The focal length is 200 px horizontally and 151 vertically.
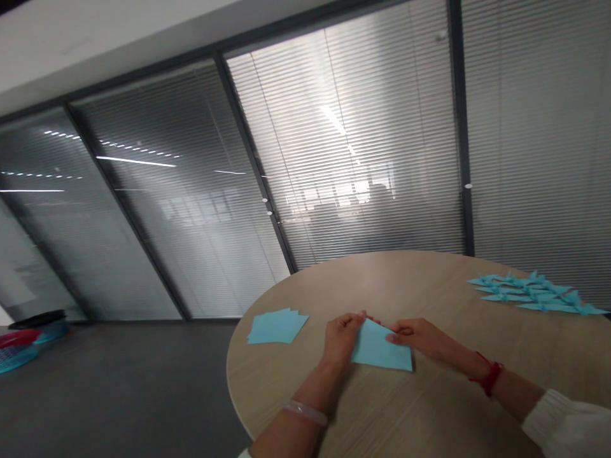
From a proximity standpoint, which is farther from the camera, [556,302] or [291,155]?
[291,155]

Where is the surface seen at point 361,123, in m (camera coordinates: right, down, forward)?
(0.284, -0.707, 0.993)

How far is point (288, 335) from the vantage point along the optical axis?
49.0 cm

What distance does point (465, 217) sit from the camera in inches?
38.47

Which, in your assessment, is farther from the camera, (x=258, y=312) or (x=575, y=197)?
(x=575, y=197)

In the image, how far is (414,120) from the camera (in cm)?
93.5

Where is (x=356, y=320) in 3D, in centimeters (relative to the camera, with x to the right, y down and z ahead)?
(9.8, 23.1, 37.3)

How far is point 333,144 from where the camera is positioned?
1084mm

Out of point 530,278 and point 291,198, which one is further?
point 291,198

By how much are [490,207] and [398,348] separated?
110.6cm

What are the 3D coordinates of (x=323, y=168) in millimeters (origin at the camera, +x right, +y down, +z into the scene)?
(110, -451, 1150)

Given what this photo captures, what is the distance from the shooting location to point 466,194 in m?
0.938

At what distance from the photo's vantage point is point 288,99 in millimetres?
1080

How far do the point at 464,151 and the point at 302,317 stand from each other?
3.918 feet

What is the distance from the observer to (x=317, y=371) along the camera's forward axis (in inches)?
12.86

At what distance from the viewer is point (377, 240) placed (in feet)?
4.078

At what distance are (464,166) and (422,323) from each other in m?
1.068

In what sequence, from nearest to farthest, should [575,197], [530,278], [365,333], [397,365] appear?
1. [397,365]
2. [365,333]
3. [530,278]
4. [575,197]

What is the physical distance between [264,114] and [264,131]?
0.335 feet

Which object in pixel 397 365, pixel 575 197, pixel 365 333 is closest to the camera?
pixel 397 365

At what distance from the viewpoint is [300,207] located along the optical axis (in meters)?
1.362

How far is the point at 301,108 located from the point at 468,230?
124.9 centimetres

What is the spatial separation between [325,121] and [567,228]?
1.432 meters
